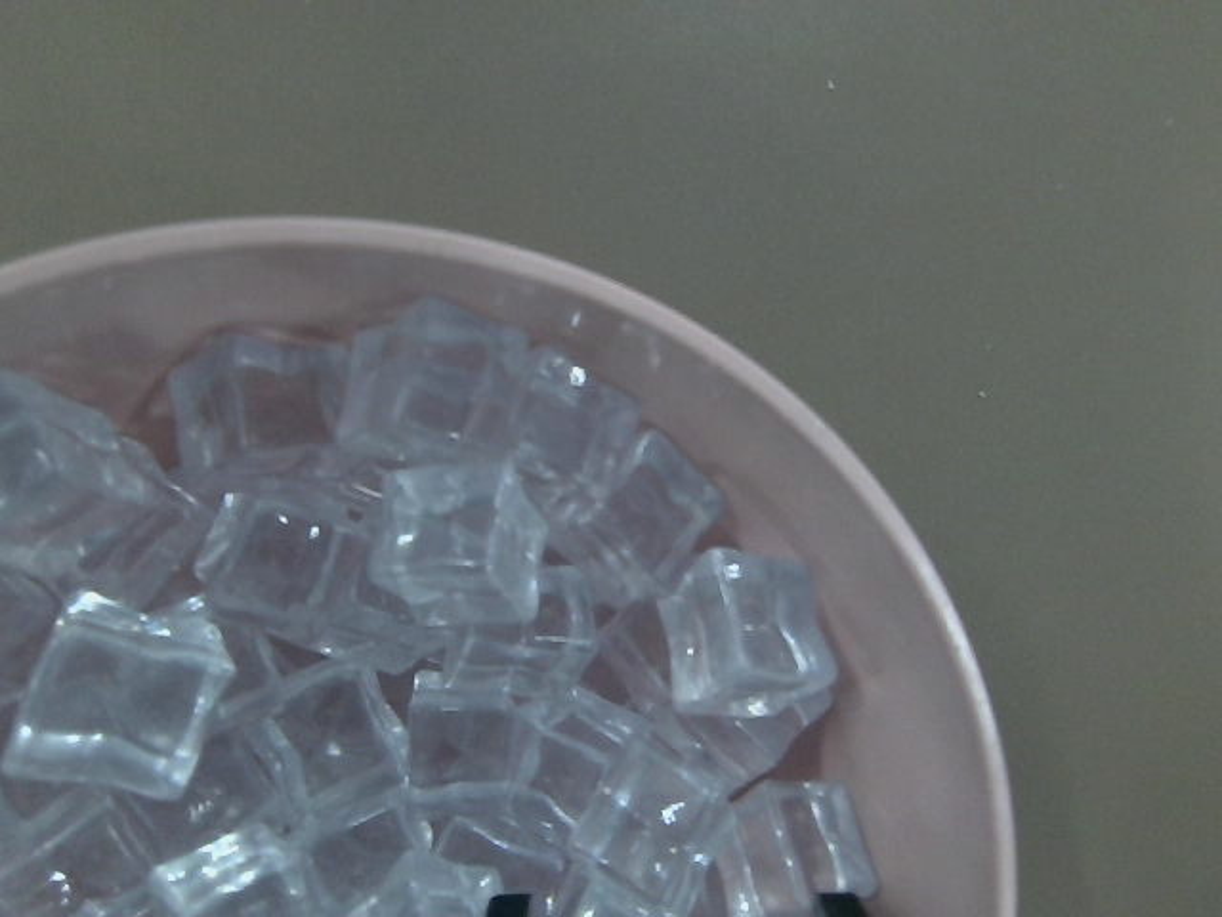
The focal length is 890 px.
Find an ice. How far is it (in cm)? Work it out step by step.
Location: (125, 682)
Edges: (95, 782), (150, 617)
Span in pixels = √((150 − 95)² + (782 − 617)²) = 174 px
Actual span ≈ 2.5 cm
Depth = focal length × actual span / span in pixels = 890 × 2.5 / 174 = 12.8 cm
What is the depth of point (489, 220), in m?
0.215
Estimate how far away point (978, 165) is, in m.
0.246
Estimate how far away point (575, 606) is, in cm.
16.2
